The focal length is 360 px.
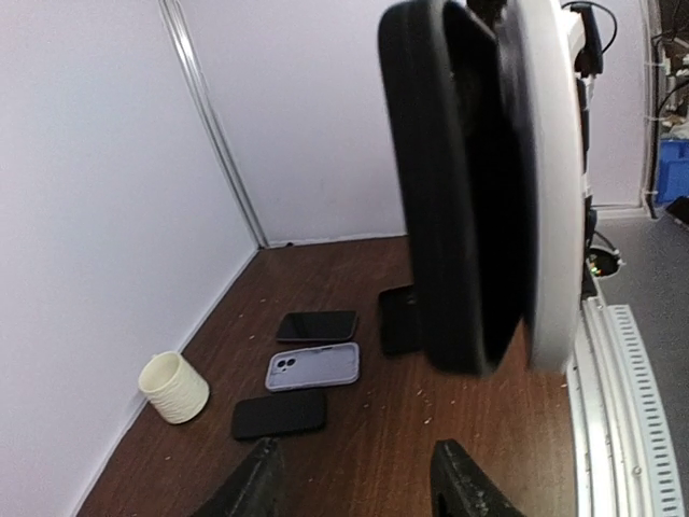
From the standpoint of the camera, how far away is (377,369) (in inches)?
20.77

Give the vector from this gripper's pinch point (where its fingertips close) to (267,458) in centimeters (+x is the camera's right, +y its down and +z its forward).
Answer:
(-2.3, -0.6, -1.3)

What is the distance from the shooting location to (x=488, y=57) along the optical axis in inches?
2.63

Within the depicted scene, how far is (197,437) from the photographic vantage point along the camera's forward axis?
1.625ft

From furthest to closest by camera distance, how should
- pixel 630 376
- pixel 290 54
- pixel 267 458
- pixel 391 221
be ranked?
1. pixel 391 221
2. pixel 290 54
3. pixel 630 376
4. pixel 267 458

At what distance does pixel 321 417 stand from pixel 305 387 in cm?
7.0

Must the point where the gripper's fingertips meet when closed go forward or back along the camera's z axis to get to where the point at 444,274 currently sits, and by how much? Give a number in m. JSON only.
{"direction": "back", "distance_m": 0.036}

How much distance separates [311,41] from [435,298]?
0.792m

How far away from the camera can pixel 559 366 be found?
0.185 feet

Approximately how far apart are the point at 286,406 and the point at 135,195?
51.1 centimetres

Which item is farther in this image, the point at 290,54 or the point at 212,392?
the point at 290,54

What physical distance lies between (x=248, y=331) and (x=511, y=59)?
2.289ft

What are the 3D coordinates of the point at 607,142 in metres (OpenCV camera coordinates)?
(0.537, -0.270, 0.608)

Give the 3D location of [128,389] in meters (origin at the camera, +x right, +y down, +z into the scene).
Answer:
(-0.434, 0.229, 0.580)

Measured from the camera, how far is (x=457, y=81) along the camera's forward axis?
0.055m

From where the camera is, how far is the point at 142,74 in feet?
2.074

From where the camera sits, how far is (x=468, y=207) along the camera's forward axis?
2.09 inches

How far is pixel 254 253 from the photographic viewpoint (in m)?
0.991

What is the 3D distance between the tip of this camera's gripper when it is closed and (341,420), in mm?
406

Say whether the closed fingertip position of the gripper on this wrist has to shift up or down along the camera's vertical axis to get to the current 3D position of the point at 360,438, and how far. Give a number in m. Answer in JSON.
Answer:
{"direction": "down", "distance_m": 0.166}

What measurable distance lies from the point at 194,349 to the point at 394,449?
0.473 meters

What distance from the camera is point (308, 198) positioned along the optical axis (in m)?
0.913

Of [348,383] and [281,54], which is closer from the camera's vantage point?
[348,383]

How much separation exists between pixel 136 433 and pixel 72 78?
26.34 inches

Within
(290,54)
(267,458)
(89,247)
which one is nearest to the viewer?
(267,458)

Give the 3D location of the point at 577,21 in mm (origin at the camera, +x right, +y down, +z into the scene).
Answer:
(300, -334, 344)
